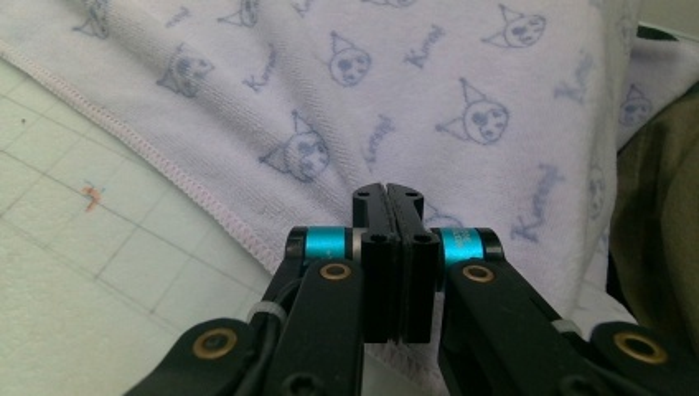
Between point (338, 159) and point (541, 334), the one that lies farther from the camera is point (338, 159).
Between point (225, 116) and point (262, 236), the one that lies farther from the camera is point (225, 116).
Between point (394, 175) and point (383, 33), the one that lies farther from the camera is point (383, 33).
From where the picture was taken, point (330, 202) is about 4 inches away.
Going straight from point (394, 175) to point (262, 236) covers 2 inches.
